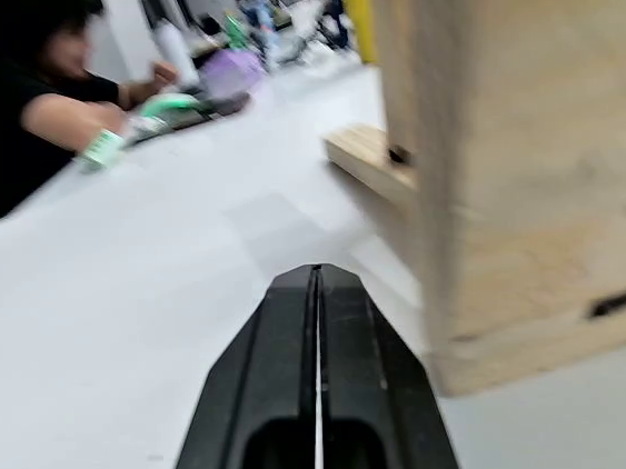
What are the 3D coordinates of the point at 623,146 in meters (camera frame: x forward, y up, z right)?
(0.074, 0.019, 0.068)

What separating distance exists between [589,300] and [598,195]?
3.3 centimetres

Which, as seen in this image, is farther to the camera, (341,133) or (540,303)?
(341,133)

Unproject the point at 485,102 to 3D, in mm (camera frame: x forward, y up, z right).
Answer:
(67, 26, 34)

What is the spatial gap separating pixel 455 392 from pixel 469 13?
4.07 inches

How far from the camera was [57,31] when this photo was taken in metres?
0.771

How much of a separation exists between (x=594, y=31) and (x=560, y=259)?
0.164 feet

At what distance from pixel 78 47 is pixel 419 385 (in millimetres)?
1048

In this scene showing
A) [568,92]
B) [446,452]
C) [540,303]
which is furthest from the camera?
[540,303]

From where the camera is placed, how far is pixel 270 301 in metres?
0.074

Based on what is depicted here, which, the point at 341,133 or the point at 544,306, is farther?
the point at 341,133

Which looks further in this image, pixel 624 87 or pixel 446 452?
pixel 624 87

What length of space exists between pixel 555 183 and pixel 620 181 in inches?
0.67

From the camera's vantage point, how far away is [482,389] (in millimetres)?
108

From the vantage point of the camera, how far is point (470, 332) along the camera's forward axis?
95 mm

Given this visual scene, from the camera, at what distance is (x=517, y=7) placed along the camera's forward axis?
0.198ft

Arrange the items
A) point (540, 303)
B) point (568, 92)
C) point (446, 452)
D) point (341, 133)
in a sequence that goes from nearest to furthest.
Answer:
point (446, 452)
point (568, 92)
point (540, 303)
point (341, 133)

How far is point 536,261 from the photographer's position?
0.084 metres

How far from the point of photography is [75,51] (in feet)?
2.644

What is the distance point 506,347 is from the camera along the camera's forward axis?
0.326ft

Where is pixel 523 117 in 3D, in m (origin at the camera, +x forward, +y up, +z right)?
(0.069, 0.023, 0.042)

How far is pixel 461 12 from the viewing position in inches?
2.42

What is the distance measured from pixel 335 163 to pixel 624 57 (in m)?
0.233
